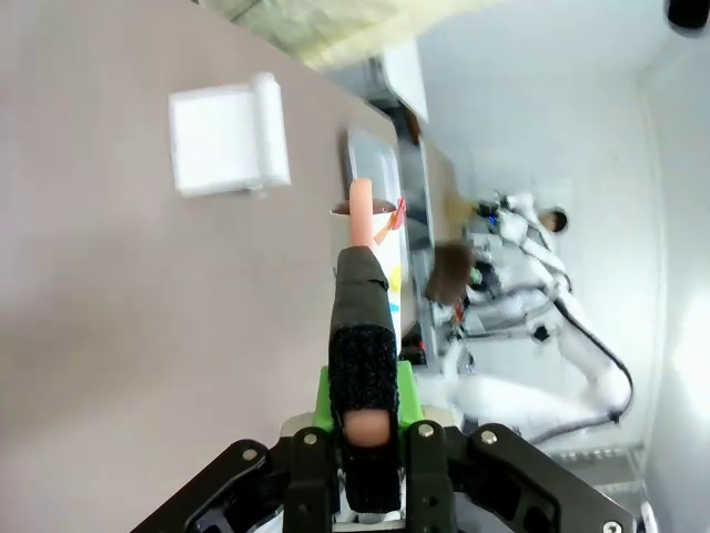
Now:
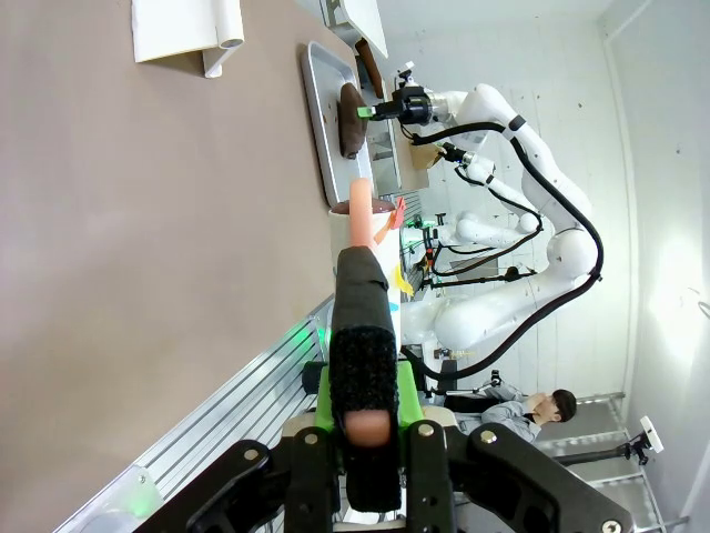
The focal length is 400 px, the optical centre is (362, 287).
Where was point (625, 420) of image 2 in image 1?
[643, 471]
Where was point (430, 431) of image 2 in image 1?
on the gripper
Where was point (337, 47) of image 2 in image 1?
[377, 124]
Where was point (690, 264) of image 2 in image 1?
out of view
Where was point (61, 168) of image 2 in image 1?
[113, 315]
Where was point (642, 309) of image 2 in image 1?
[667, 364]
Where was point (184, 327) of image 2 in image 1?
[226, 438]
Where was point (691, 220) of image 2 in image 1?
out of view
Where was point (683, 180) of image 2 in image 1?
out of view
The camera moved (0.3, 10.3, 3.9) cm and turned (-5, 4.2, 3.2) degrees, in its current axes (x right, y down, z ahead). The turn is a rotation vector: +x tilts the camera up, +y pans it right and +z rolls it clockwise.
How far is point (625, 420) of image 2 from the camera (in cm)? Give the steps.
Match in image 1: (643, 471)
Lens distortion: too large to triangulate
Depth ≈ 381.0 cm
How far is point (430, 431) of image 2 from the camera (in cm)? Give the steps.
Match in image 1: it moves with the camera, so can't triangulate
Depth ≈ 10.6 cm
